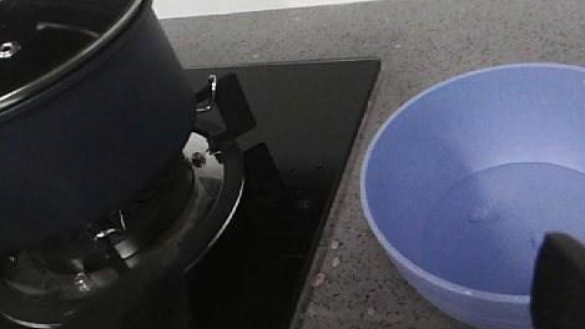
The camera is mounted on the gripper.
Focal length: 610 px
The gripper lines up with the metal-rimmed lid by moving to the left.
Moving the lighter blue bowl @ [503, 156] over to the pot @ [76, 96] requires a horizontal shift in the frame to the left.
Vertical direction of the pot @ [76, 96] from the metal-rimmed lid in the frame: down
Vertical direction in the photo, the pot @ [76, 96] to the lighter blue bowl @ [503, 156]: down.
